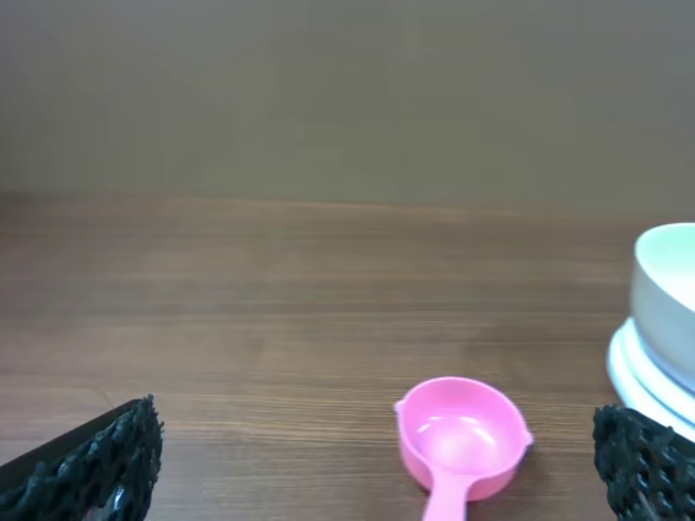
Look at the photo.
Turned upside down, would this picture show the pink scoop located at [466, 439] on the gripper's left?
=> yes
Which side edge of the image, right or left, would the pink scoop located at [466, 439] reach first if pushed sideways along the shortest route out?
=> right
